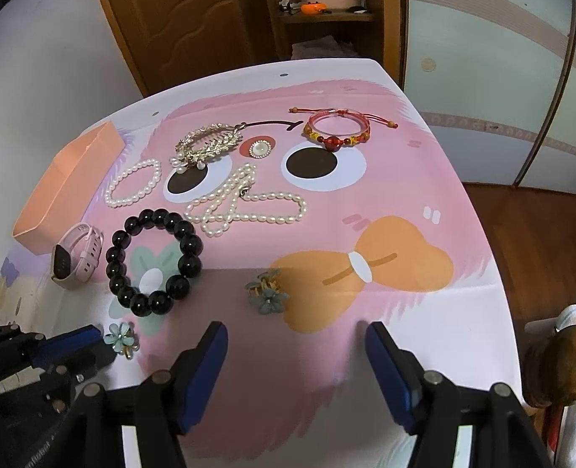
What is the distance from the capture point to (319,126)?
23.6 centimetres

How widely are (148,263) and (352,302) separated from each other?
144 millimetres

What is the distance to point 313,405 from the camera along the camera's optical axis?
4.05 inches

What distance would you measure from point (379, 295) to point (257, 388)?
82 mm

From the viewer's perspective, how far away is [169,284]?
142mm

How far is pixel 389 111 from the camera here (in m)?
0.241

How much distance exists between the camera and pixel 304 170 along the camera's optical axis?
0.198 meters

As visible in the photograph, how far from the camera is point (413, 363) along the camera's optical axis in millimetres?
77

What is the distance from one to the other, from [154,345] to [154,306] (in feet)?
0.080

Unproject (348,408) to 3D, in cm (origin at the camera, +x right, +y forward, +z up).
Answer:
(2.8, 9.9, -8.2)

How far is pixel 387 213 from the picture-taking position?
162 millimetres

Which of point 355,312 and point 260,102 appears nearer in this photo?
point 355,312

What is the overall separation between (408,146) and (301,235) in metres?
0.133

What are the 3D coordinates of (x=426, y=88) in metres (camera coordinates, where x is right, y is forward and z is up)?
(0.453, 0.670, 0.499)

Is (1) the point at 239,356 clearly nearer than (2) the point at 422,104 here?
Yes

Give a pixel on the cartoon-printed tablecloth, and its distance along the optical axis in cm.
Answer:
(442, 170), 18.0 cm

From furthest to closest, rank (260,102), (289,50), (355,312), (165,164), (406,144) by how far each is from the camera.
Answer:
(289,50)
(260,102)
(165,164)
(406,144)
(355,312)

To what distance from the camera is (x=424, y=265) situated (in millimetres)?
136
